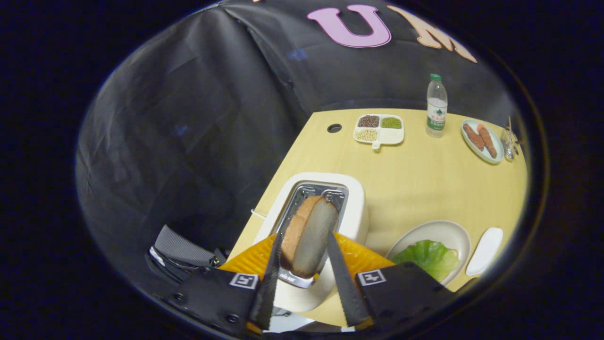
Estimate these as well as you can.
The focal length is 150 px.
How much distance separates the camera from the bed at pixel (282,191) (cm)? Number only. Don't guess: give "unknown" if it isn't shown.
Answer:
unknown
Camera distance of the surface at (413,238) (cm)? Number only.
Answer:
22.0
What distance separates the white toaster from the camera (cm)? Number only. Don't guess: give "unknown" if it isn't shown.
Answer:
15.9
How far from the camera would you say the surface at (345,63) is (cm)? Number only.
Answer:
48.6
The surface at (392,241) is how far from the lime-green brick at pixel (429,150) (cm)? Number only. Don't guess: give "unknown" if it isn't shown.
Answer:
unknown
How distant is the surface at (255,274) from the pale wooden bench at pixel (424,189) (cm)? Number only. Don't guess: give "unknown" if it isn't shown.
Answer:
37.9
